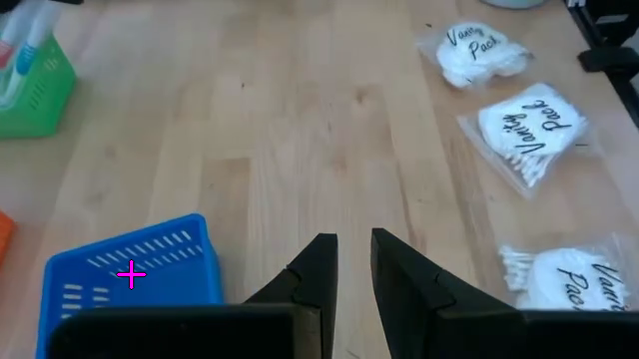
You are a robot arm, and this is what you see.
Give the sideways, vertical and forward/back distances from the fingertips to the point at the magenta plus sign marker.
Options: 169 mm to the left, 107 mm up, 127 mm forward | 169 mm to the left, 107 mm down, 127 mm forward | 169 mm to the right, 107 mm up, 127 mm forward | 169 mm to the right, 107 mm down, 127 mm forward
169 mm to the left, 107 mm down, 127 mm forward
